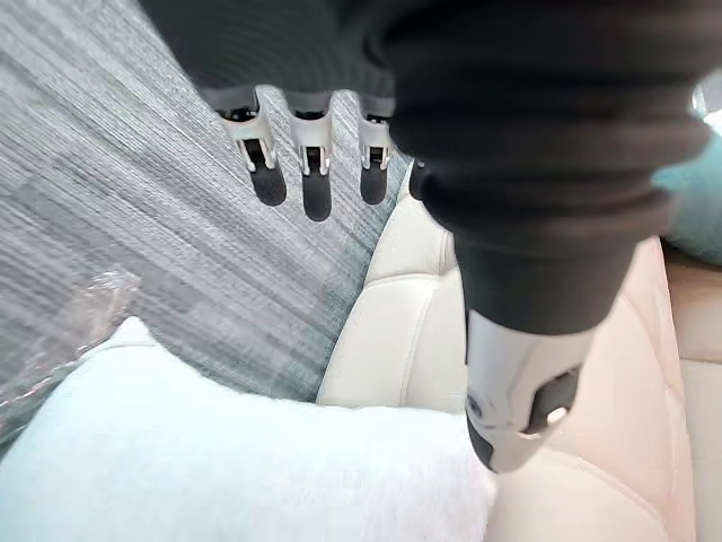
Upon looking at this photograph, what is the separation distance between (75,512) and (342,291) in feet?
1.38

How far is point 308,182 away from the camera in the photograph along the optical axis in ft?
0.59

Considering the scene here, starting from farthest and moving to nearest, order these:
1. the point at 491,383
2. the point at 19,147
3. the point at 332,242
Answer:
the point at 332,242 → the point at 19,147 → the point at 491,383

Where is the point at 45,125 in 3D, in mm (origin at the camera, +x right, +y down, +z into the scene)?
(-316, -151, 335)

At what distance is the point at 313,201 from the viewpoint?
7.51 inches

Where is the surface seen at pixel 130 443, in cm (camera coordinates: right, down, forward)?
(-15.0, 10.3, 21.6)

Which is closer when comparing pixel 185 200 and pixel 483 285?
pixel 483 285

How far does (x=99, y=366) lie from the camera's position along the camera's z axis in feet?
0.95

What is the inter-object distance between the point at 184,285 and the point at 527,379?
0.41 m

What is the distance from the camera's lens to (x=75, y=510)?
0.620ft

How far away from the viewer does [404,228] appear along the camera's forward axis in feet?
1.88

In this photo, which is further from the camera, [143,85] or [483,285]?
[143,85]

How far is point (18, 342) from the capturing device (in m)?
0.29

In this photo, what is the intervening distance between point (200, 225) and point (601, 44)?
452 millimetres

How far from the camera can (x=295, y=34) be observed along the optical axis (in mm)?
61

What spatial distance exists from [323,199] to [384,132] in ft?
0.17

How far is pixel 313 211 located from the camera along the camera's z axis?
0.20m

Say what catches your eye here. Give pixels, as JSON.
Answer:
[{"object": "crinkled clear plastic film", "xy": [72, 323]}]
